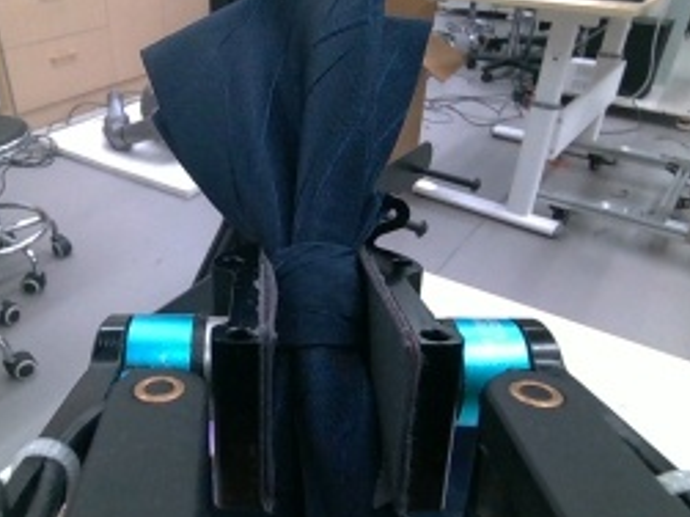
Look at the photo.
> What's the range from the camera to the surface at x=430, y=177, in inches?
It's about 92.0in away.
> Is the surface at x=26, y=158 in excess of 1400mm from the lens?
Yes
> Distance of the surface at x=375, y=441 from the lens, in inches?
Roughly 3.5in.
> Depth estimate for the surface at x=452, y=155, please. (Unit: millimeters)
It's roughly 2563mm from the lens.
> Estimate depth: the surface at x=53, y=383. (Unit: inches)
Roughly 49.8in.
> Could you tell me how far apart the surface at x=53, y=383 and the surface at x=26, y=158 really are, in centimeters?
My estimate is 137.3cm.
